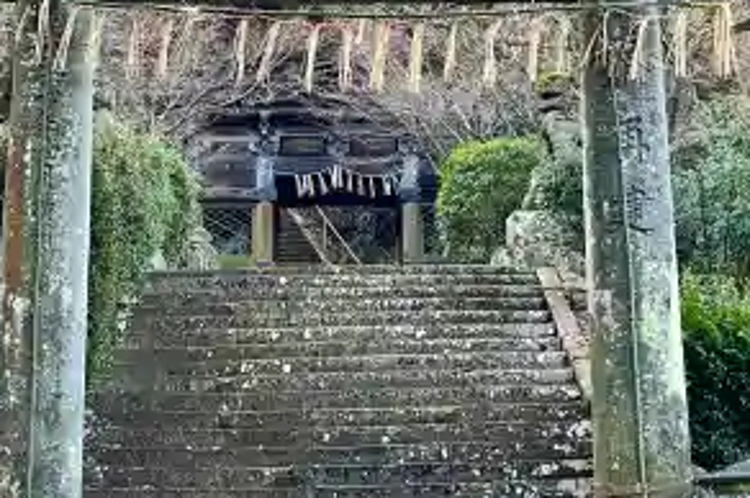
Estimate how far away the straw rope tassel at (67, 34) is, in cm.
737.9
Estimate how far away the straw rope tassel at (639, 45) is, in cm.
752.7
